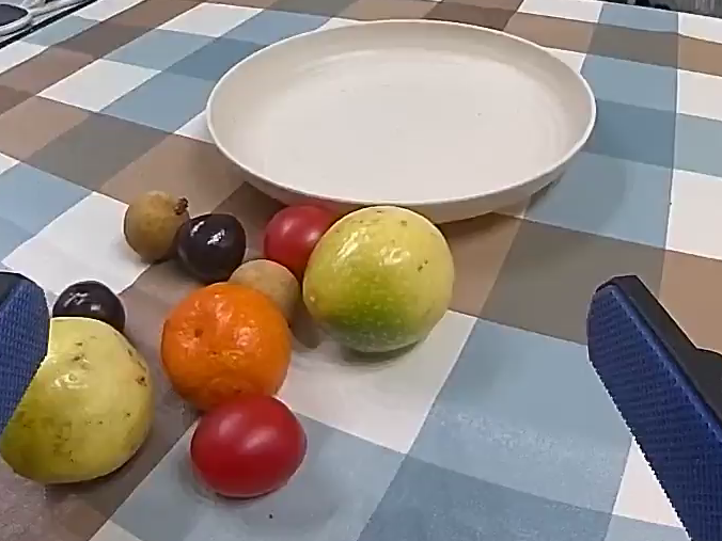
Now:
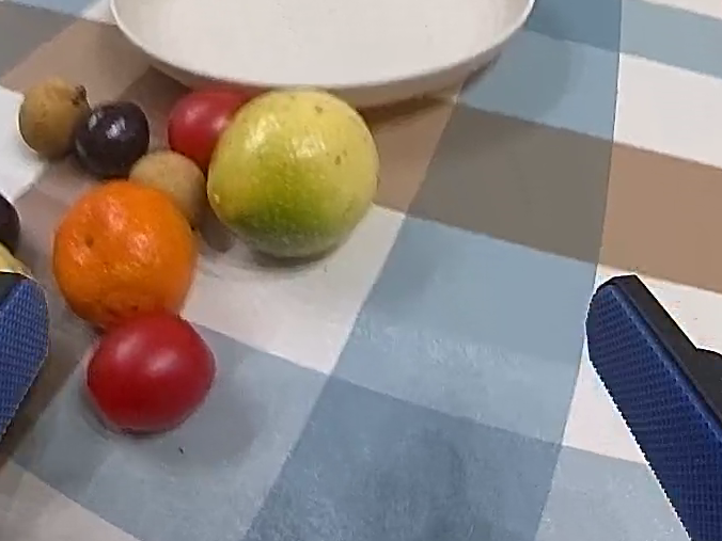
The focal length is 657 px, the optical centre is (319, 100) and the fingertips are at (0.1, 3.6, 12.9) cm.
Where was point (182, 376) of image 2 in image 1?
[275, 451]
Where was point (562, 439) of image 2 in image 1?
[612, 509]
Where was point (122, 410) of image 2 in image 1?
[219, 478]
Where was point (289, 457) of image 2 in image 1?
[367, 524]
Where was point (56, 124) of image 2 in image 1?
[159, 231]
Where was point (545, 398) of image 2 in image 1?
[597, 474]
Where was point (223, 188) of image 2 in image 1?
[317, 290]
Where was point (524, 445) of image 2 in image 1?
[577, 514]
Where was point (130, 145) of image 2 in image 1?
[229, 253]
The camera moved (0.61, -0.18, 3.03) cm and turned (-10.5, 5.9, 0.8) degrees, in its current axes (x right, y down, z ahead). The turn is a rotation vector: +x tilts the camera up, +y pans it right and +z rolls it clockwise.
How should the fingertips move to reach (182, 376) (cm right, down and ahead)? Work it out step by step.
Match in image 1: (275, 451)
Lens distortion: too large to triangulate
Estimated depth ≈ 15.8 cm
Right of the camera ≈ -3.6 cm
Down from the camera ≈ 7.2 cm
Offset = (right, down, depth) − fingertips = (-3.6, 7.2, 15.8) − (0.1, 3.6, 12.9) = (-3.7, 3.6, 2.9) cm
Between the fingers? no
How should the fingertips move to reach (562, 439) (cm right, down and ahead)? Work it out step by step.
Match in image 1: (612, 509)
Lens distortion: too large to triangulate
Estimated depth ≈ 15.9 cm
Right of the camera ≈ 6.9 cm
Down from the camera ≈ 9.6 cm
Offset = (right, down, depth) − fingertips = (6.9, 9.6, 15.9) − (0.1, 3.6, 12.9) = (6.8, 6.0, 3.0) cm
Between the fingers? no
